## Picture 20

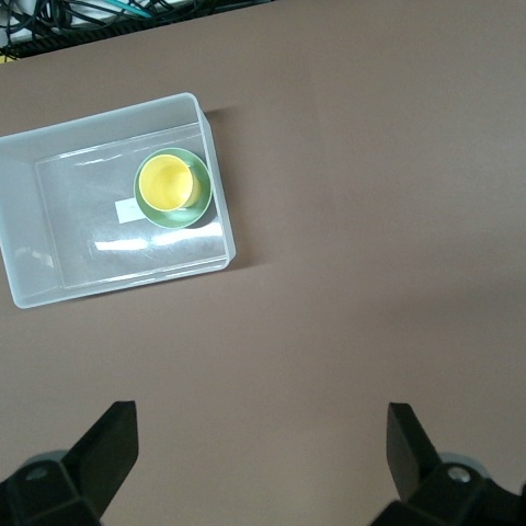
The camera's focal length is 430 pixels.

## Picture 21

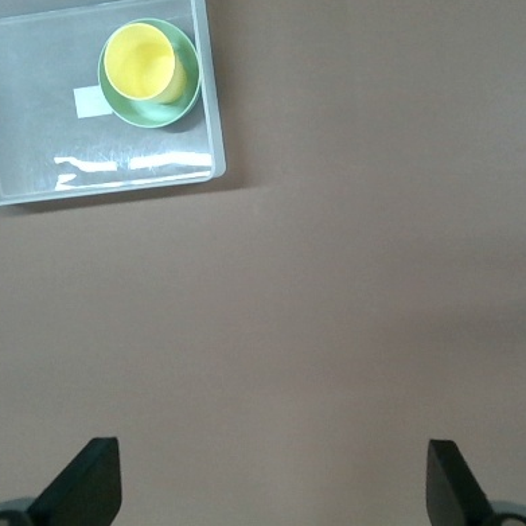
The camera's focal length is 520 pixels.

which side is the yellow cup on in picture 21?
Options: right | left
left
